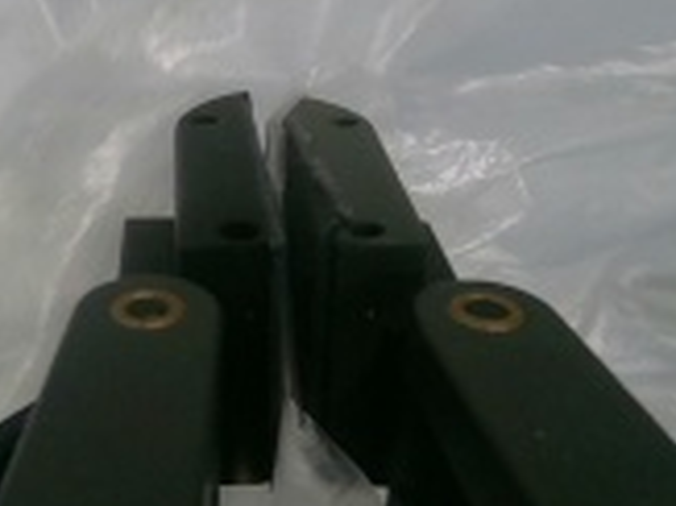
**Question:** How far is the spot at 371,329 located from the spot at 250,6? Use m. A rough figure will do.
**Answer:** Straight line: 0.07 metres.

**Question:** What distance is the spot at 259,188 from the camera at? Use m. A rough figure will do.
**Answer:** It's roughly 0.09 metres from the lens.

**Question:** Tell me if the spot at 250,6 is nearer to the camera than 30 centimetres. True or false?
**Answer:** true

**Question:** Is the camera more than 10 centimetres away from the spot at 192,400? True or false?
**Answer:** false

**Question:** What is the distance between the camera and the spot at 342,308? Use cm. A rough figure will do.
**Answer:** That's 8 centimetres.

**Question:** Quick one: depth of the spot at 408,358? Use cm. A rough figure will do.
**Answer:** 8 centimetres or so.

